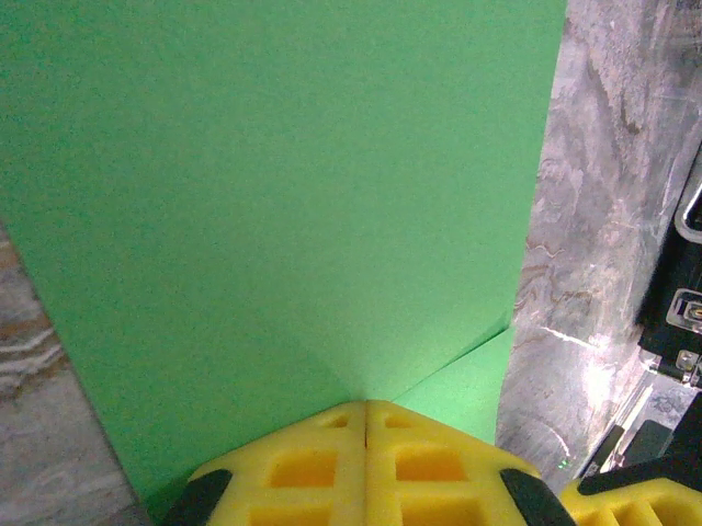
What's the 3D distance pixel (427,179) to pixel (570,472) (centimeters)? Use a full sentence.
The direct distance between pixel (427,179) and pixel (570,472) works out to 33.4 centimetres.

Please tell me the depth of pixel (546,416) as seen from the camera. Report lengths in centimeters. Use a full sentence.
The distance from the camera to pixel (546,416) is 21.8 centimetres.

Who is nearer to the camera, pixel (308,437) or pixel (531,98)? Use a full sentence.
Between pixel (308,437) and pixel (531,98), the one more in the foreground is pixel (308,437).

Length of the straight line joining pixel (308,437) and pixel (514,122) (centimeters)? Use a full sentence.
Measured in 3D, the distance from pixel (308,437) to pixel (514,122) is 8.3 centimetres.

